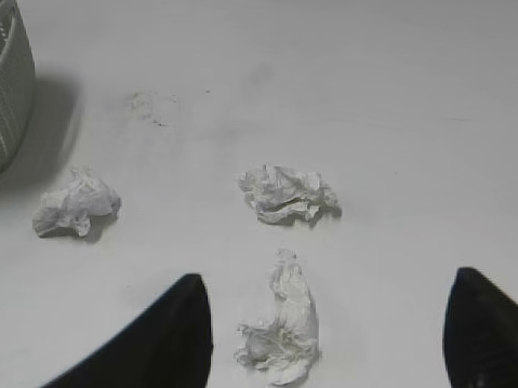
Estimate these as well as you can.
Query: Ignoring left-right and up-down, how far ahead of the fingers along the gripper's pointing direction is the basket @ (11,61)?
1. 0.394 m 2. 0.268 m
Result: 2
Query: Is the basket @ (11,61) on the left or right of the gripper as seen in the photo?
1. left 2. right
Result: 1
